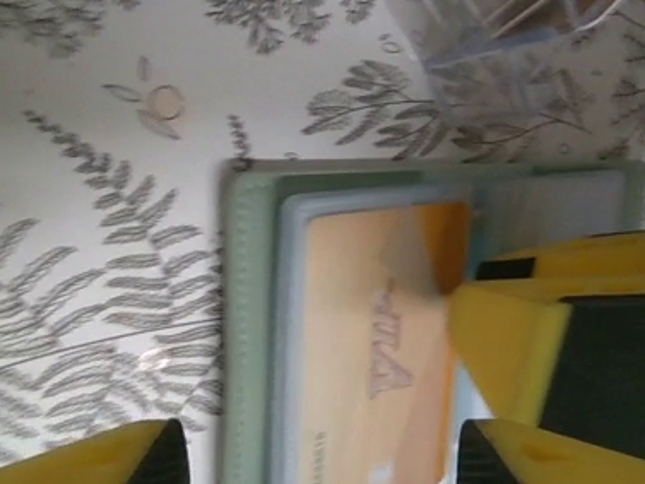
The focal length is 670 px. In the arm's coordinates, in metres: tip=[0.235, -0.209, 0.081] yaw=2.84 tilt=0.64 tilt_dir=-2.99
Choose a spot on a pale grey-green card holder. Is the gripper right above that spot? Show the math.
Pale grey-green card holder: at (247, 358)
Spot straight below the gripper: (152, 313)
Offset right in the picture: about 0.020 m
Offset up in the picture: about -0.014 m
Picture right, in the arm's axes = (cos(yaw), sin(yaw)) = (cos(2.84), sin(2.84)) = (-0.955, 0.297)
Picture up, in the arm's axes = (-sin(yaw), cos(yaw)) = (-0.297, -0.955)
Move = offset right * picture right + offset up * picture up = 0.020 * (-0.955, 0.297) + (-0.014) * (-0.297, -0.955) = (-0.015, 0.019) m
New position = tip + move = (0.235, -0.209) + (-0.015, 0.019) = (0.220, -0.190) m
Distance to move = sqrt((-0.015)^2 + 0.019^2) = 0.024 m
Lined up (within 0.02 m)? 0.024 >= 0.02, so no
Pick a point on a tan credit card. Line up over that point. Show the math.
Tan credit card: at (365, 358)
Spot straight below the gripper: (152, 313)
Offset right in the picture: about 0.054 m
Offset up in the picture: about -0.021 m
Picture right, in the arm's axes = (cos(yaw), sin(yaw)) = (cos(2.84), sin(2.84)) = (-0.955, 0.297)
Picture up, in the arm's axes = (-sin(yaw), cos(yaw)) = (-0.297, -0.955)
Move = offset right * picture right + offset up * picture up = 0.054 * (-0.955, 0.297) + (-0.021) * (-0.297, -0.955) = (-0.045, 0.036) m
New position = tip + move = (0.235, -0.209) + (-0.045, 0.036) = (0.190, -0.173) m
Distance to move = sqrt((-0.045)^2 + 0.036^2) = 0.058 m
Lined up before moving (within 0.02 m)? 0.058 >= 0.02, so no
